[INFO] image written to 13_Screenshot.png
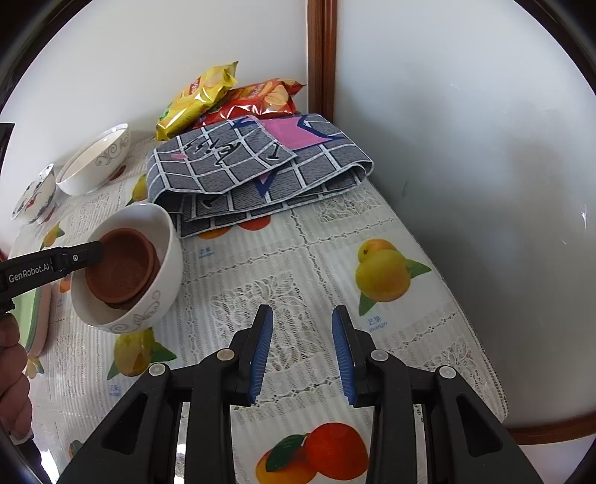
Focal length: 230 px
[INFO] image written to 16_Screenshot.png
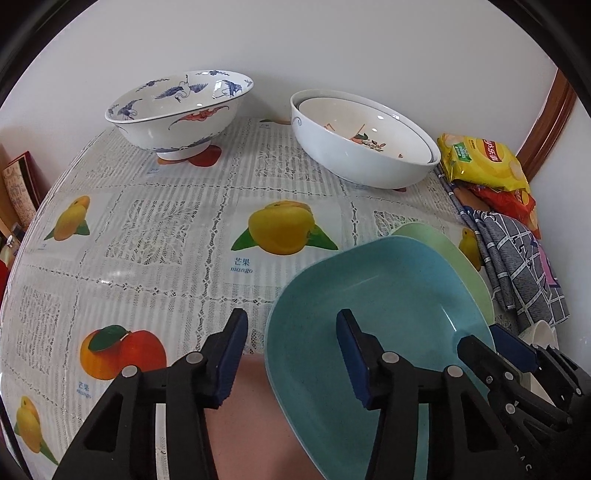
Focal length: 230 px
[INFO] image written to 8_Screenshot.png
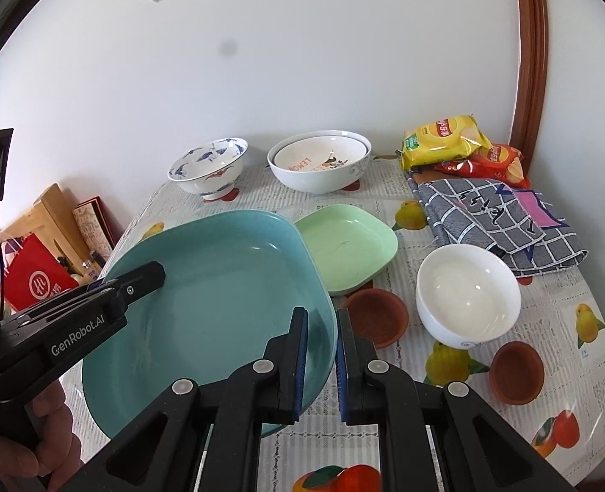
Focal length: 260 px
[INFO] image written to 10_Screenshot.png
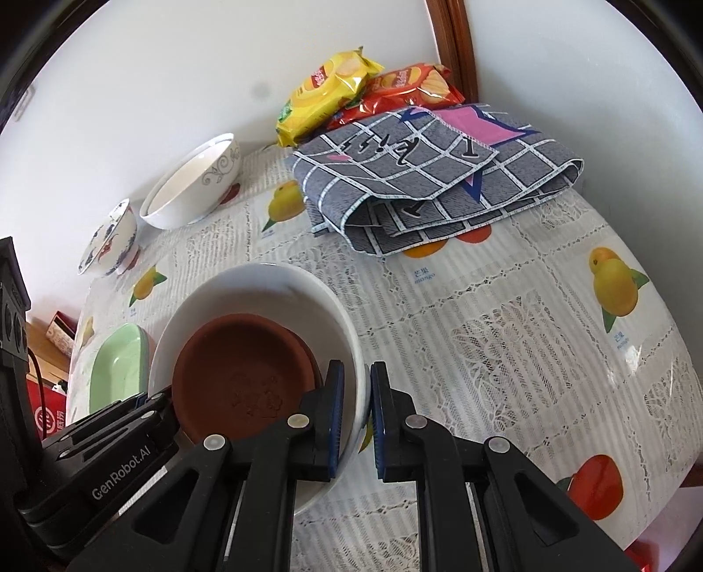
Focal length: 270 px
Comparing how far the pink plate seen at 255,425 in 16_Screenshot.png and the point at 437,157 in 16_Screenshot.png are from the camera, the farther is the point at 437,157 in 16_Screenshot.png.
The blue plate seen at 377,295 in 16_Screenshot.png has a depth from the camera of 13.2 cm.
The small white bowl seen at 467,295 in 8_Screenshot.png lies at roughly 25.7 cm from the camera.
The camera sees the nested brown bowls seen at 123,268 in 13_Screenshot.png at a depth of 16.2 cm.
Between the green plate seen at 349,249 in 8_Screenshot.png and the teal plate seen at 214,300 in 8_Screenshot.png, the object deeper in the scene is the green plate.
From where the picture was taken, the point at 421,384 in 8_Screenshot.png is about 6.6 cm away.
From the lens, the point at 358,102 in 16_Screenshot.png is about 30.1 cm away.
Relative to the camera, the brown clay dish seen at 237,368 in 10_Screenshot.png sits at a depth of 12.3 cm.
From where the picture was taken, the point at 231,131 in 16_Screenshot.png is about 29.5 cm away.
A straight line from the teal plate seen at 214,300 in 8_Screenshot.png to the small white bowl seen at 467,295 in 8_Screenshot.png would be 26.9 cm long.
